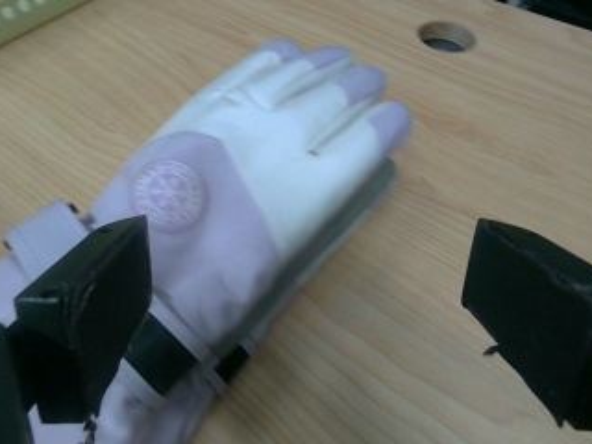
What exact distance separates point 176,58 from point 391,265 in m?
0.244

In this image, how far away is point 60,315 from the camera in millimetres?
59

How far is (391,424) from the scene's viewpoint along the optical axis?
7.29 inches

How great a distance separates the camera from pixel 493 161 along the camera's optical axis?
280 mm

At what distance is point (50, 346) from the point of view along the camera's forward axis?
0.200ft

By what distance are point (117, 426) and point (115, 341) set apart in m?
0.078

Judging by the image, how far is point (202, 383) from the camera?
0.167 m

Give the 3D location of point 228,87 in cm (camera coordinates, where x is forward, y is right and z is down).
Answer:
(20.7, -3.5, -7.0)

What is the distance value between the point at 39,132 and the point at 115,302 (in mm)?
261

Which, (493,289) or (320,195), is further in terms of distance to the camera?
(320,195)

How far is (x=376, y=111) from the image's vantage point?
20.8 centimetres

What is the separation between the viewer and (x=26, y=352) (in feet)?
0.199

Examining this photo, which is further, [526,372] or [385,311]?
[385,311]

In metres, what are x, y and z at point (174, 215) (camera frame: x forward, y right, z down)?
(0.168, -0.052, -0.003)

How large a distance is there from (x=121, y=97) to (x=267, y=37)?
0.137 meters

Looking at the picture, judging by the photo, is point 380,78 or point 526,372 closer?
point 526,372

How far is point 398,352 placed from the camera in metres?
0.204

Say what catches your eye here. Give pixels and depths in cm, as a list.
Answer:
- round badge (167, 195): 16.9 cm
- dark strap (158, 356): 13.8 cm
